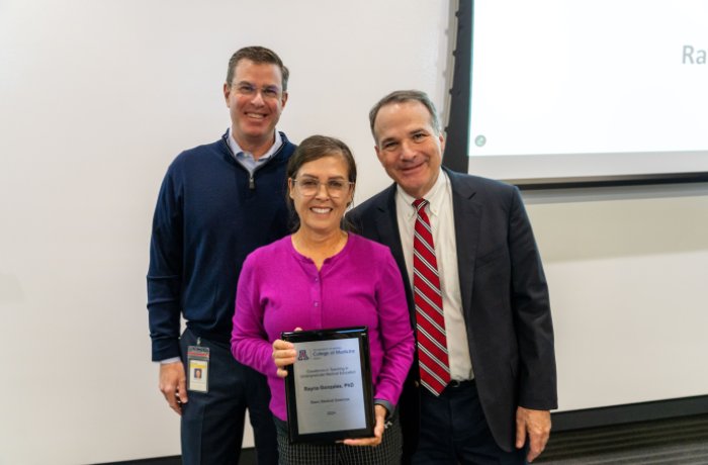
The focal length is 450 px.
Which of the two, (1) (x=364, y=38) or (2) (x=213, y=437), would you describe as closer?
(2) (x=213, y=437)

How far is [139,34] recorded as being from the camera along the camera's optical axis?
2.01 meters

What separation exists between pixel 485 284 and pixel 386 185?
42.2 inches

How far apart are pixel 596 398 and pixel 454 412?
1742 millimetres

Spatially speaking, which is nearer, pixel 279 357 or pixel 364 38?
pixel 279 357

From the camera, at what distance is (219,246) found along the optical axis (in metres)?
1.44

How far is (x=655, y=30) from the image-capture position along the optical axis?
2.29 meters

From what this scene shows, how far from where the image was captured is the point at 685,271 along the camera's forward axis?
264 cm

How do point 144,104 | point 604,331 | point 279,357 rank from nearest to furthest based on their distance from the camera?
point 279,357 → point 144,104 → point 604,331

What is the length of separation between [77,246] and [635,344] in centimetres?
302

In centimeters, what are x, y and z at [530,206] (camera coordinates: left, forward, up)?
(-94, 242, 14)

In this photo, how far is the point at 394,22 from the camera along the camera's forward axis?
2.18m

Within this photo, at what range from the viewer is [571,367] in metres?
2.59

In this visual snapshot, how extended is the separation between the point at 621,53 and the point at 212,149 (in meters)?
2.05

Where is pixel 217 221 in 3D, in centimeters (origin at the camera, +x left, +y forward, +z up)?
(43, 144, 3)

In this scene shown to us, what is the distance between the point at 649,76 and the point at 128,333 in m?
2.89

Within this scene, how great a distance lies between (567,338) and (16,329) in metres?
2.81

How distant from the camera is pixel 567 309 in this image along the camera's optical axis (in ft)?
8.33

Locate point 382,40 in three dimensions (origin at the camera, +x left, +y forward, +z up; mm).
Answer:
(-138, 2186, 921)

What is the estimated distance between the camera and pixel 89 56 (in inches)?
78.4

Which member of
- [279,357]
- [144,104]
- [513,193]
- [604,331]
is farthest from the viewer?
[604,331]

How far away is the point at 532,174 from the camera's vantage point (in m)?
2.29

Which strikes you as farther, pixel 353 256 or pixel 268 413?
pixel 268 413
